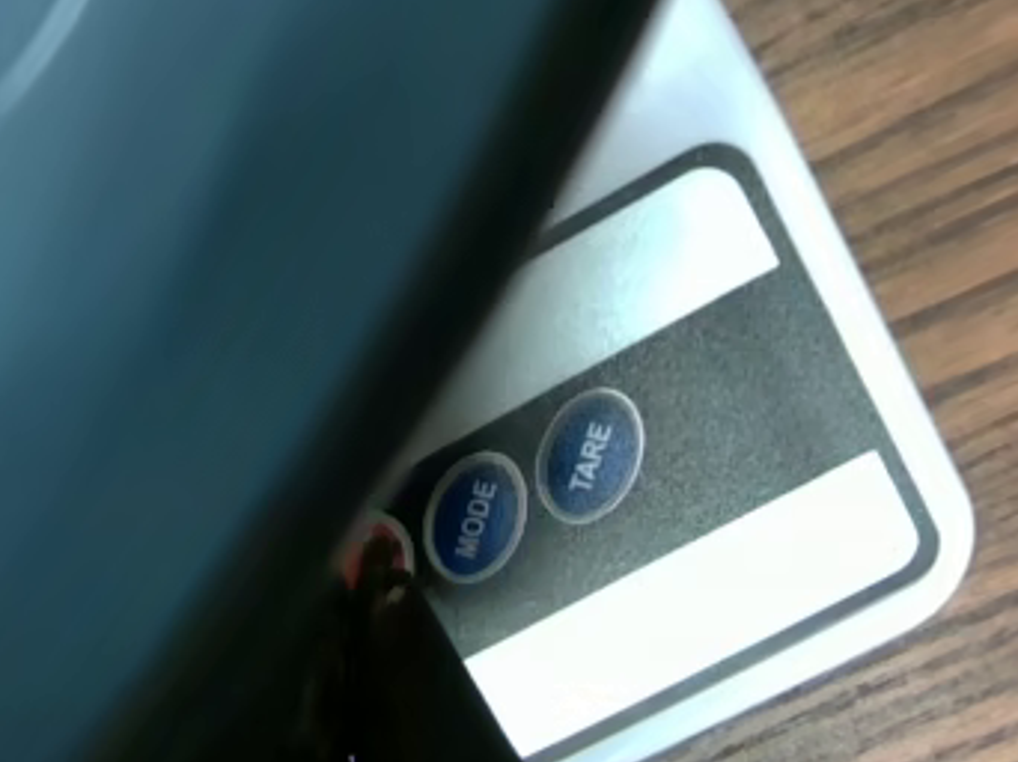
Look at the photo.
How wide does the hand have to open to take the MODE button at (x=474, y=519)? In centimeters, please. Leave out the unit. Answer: 1.1
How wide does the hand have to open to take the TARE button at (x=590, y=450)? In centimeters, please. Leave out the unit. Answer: 1.4
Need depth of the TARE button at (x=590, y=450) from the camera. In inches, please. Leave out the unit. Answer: 4.1
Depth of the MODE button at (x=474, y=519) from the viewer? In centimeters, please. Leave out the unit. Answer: 10.7
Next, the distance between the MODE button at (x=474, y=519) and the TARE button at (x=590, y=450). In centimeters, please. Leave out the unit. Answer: 1.5
